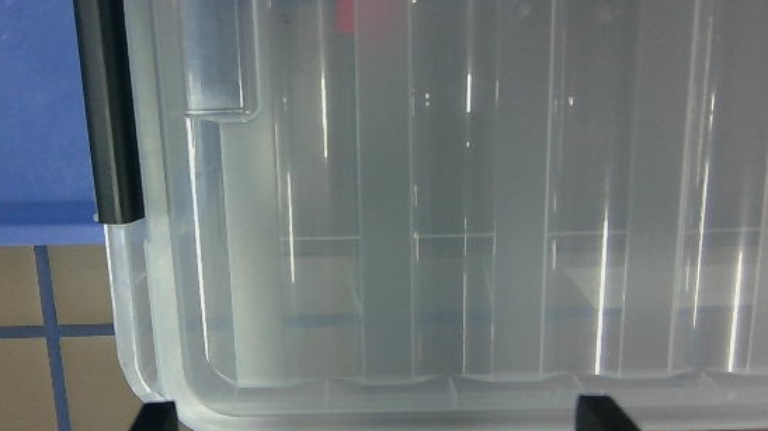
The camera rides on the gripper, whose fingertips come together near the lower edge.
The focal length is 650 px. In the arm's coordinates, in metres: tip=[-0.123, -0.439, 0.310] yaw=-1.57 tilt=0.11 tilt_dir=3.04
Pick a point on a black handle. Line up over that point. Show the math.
Black handle: pixel (98, 47)
Where the gripper would land: (345, 174)
Gap right in the picture: about -0.100 m
Gap up in the picture: about 0.088 m
Picture right, in the arm's axes = (cos(yaw), sin(yaw)) = (cos(-1.57), sin(-1.57)) = (0.001, -1.000)
Picture up, in the arm's axes = (-sin(yaw), cos(yaw)) = (1.000, 0.001)
Move = gap right * picture right + gap up * picture up = -0.100 * (0.001, -1.000) + 0.088 * (1.000, 0.001) = (0.088, 0.100) m
New position = tip + move = (-0.123, -0.439) + (0.088, 0.100) = (-0.035, -0.339) m
Length of the move = sqrt(0.088^2 + 0.100^2) = 0.133 m
Lined up already (within 0.02 m)? 0.133 >= 0.02, so no
